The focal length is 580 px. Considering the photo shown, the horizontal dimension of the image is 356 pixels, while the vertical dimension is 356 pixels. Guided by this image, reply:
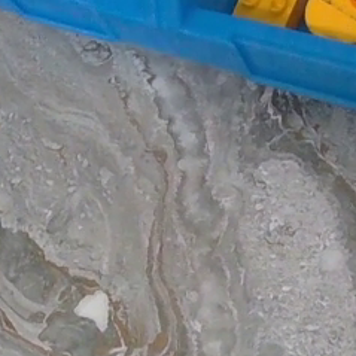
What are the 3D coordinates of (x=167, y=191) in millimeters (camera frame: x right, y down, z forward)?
(-5, 8, 323)

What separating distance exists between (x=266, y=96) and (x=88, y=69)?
115 mm

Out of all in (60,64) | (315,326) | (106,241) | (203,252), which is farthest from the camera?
(60,64)

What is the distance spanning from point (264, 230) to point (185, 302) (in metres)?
0.055

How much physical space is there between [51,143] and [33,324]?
0.107 metres

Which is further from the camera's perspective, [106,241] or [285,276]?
[106,241]

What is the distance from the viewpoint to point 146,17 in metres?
0.295

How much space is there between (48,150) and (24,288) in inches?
3.24

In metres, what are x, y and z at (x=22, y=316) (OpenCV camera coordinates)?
(-0.084, 0.076, 0.324)

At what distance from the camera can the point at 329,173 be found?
0.975 ft

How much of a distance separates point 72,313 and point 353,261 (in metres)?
0.150

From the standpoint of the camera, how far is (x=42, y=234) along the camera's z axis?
338mm

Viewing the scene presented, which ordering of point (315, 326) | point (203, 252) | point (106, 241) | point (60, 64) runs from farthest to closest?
point (60, 64), point (106, 241), point (203, 252), point (315, 326)

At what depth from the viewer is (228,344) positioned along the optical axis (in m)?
0.282

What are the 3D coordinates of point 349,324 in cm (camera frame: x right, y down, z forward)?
(8.1, 7.0, 26.7)

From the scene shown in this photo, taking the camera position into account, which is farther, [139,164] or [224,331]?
[139,164]

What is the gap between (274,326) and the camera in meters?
0.278

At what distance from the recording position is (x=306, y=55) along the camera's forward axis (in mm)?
264

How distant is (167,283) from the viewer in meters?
0.304

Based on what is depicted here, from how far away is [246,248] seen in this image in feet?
0.976

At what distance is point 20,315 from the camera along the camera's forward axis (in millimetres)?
324

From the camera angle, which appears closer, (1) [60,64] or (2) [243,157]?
(2) [243,157]

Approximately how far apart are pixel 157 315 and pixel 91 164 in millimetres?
98
